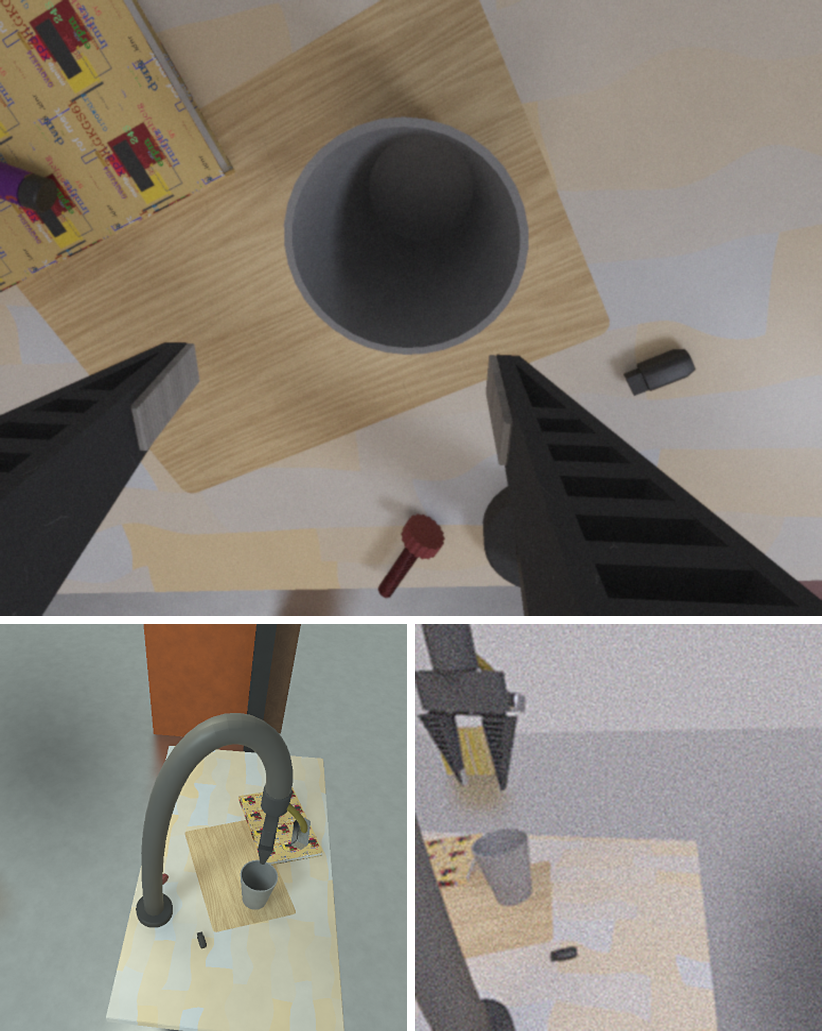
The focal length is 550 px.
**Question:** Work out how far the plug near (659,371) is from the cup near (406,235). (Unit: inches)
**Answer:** 6.5

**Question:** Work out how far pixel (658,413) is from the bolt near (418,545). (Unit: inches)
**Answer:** 7.0

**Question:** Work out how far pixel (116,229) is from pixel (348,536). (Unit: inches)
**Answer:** 10.3

